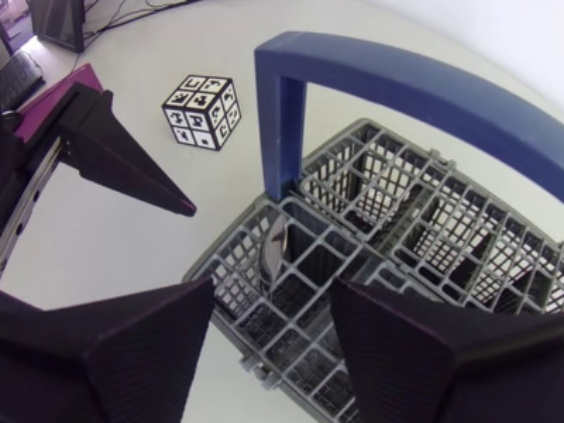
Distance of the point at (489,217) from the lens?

154 mm

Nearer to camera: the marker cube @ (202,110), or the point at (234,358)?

the point at (234,358)

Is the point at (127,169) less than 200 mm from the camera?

yes

